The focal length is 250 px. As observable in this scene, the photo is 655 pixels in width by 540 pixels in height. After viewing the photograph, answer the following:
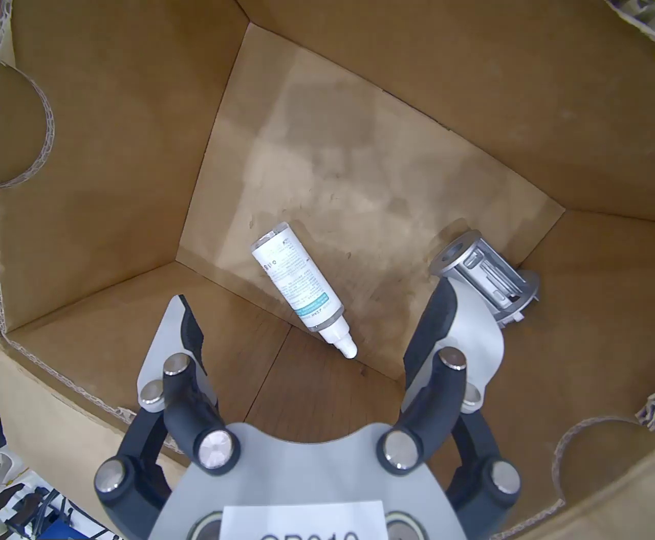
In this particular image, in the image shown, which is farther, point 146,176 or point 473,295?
point 146,176

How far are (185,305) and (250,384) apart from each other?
110 millimetres

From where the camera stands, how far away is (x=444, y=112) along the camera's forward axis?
0.16 m

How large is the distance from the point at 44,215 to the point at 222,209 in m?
0.13

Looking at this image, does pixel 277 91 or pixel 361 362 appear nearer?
pixel 277 91

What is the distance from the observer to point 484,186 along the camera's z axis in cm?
19.3

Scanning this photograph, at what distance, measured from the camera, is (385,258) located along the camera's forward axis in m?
0.23

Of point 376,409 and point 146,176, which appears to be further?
point 376,409

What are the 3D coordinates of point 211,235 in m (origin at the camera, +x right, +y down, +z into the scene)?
(-0.107, -0.032, 0.245)

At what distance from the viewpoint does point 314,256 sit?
0.776 feet

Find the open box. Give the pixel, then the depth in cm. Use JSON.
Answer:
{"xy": [128, 127], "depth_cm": 14.0}

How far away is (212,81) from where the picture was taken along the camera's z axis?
7.04 inches

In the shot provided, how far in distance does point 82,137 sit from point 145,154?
0.145ft

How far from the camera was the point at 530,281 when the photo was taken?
0.18 metres

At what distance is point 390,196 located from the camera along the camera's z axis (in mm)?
208

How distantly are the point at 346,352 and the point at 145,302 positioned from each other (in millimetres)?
178

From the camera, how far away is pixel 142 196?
0.18 meters

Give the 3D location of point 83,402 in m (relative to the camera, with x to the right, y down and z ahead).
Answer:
(-0.126, 0.071, 0.126)

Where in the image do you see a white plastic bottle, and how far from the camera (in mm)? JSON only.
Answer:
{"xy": [300, 289], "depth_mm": 208}
